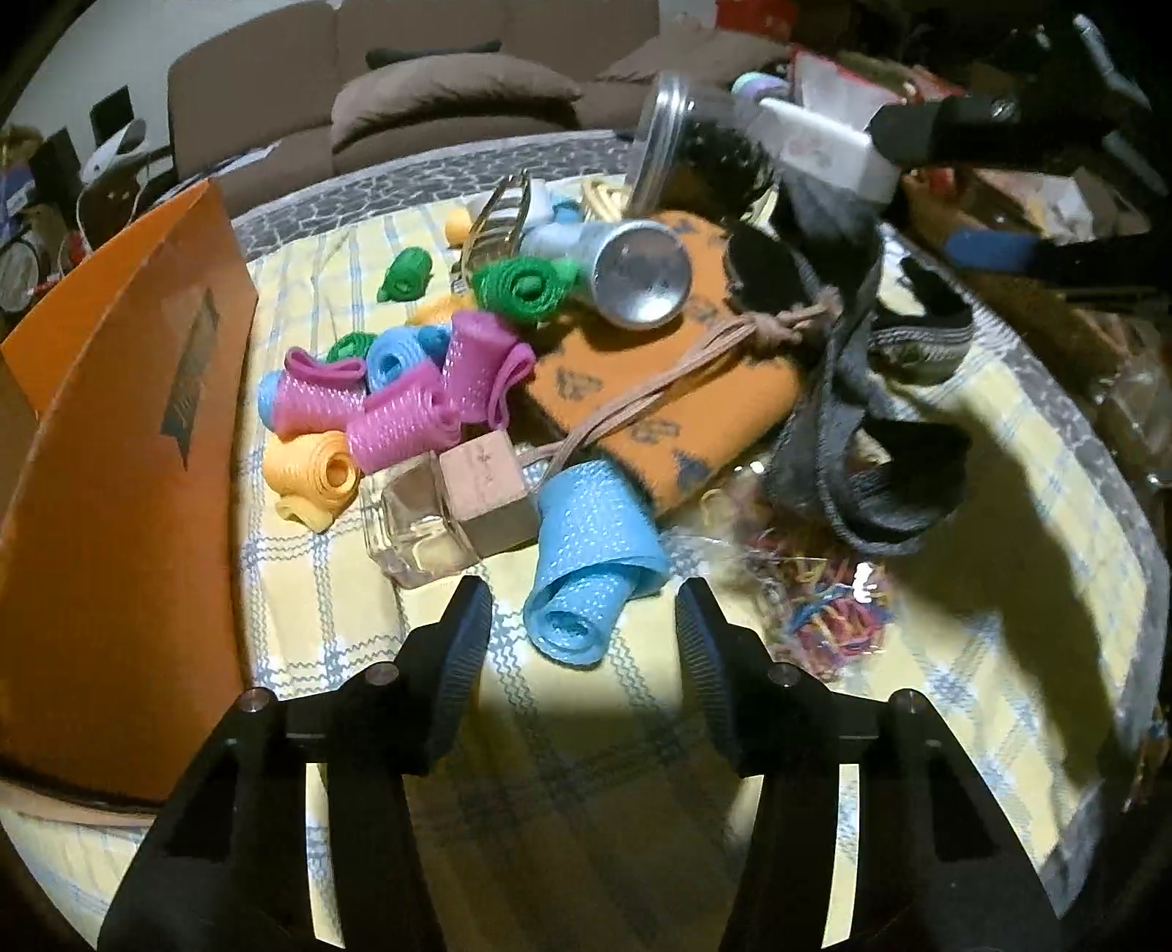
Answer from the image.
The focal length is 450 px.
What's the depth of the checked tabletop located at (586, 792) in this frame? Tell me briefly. I'd say 9.1 cm.
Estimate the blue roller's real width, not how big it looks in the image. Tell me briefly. Approximately 3.4 cm.
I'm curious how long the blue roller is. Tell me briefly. Maybe 5.3 cm.
